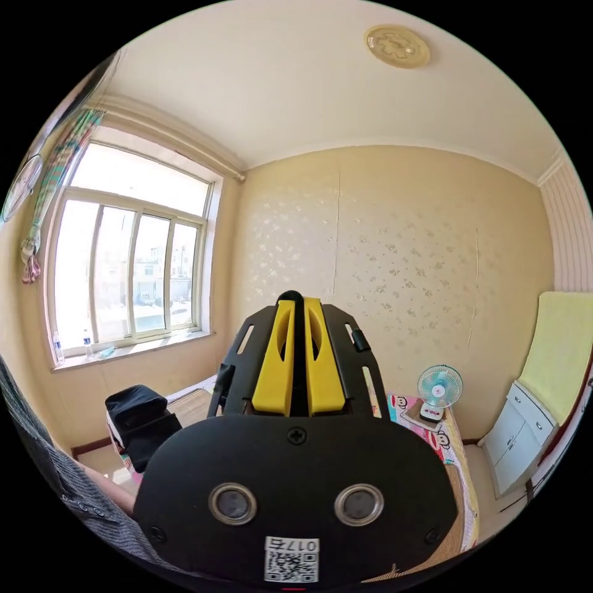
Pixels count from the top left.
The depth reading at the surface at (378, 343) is 1.43 m.
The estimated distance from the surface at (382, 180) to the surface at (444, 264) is 0.92 m.
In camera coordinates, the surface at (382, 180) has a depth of 1.26 m.
